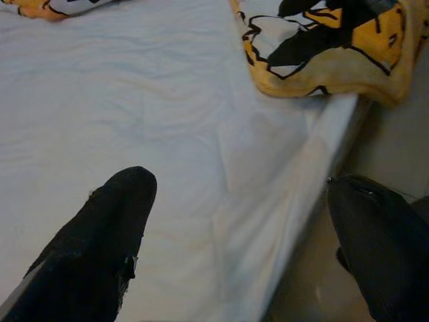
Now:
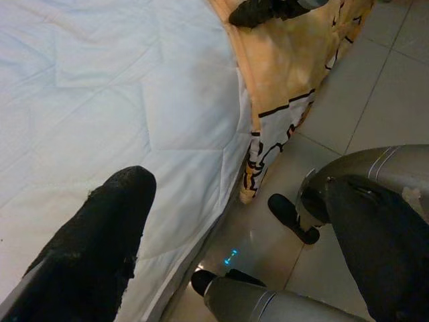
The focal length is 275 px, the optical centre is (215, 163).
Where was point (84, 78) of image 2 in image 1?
[166, 130]
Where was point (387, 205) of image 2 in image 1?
on the gripper
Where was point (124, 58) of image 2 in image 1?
[200, 111]
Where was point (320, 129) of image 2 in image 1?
[387, 172]
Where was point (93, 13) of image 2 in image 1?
[173, 76]
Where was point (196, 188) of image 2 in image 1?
[272, 228]
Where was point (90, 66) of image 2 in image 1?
[171, 119]
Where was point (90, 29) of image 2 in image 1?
[171, 89]
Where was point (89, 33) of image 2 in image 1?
[170, 93]
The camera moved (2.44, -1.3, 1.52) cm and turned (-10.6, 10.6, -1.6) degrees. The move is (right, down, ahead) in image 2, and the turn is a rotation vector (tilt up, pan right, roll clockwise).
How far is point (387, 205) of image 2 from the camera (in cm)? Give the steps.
In image 1: it moves with the camera, so can't triangulate
Estimated depth: about 7.5 cm
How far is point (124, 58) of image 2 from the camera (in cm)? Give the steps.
In image 1: (200, 111)
Lens distortion: small
Corrected for the turn = (200, 111) rotated by (10.6, -10.6, 1.6) degrees = (148, 52)
Parallax in x = 148 - 124 = 24 px
Pixels from centre = 148 - 215 = -67 px
Depth = (focal length * move right - pixels from centre * move ahead) / parallax = (275 * 2.44 - (-67) * 1.52) / 24 = (671 - (-101.84)) / 24 = 772.84 / 24 = 32.2 cm
